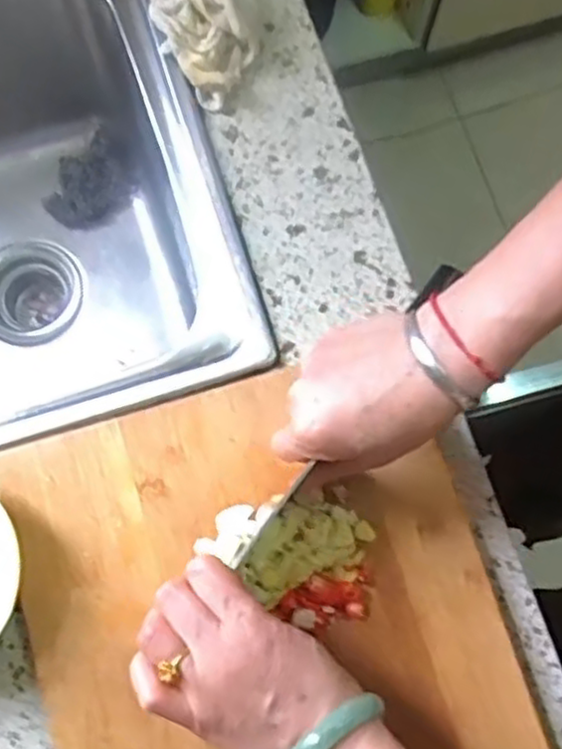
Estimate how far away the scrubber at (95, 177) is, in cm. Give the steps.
Edge pixels: (49, 215), (128, 149)
Actual span ≈ 10.7 cm
Span in pixels = sqrt((128 - 49)^2 + (215 - 149)^2) = 103 px
Focal length ≈ 740 px
Distance = focal length * actual span / span in pixels = 740 * 10.7 / 103 = 76.9 cm
